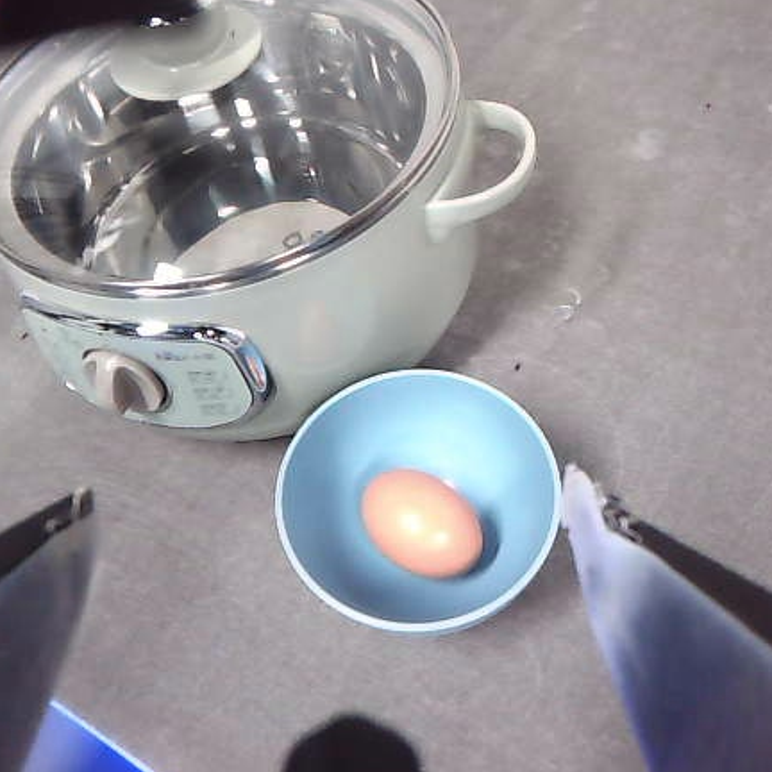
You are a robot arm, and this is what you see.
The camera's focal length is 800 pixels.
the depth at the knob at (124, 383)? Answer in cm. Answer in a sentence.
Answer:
The knob at (124, 383) appears at a camera distance of 35.1 centimeters.
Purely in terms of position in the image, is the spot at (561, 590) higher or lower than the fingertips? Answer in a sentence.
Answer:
The spot at (561, 590) is lower in the image.
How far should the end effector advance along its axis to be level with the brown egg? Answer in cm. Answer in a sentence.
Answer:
Depth-wise, along the approach, the brown egg lies in front of the fingers by 18.3 centimeters.
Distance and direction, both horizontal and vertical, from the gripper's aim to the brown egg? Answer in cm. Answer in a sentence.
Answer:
The lateral and vertical move bringing the gripper in line with the brown egg is 3.7 centimeters right and 12.3 centimeters down.
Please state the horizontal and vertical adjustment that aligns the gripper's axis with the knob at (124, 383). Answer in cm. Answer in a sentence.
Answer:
The in-plane displacement from the gripper axis to the knob at (124, 383) amounts to 9.3 centimeters left and 6.6 centimeters down.
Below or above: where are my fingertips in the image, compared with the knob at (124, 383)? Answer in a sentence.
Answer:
The fingertips appear below the knob at (124, 383) in the image.
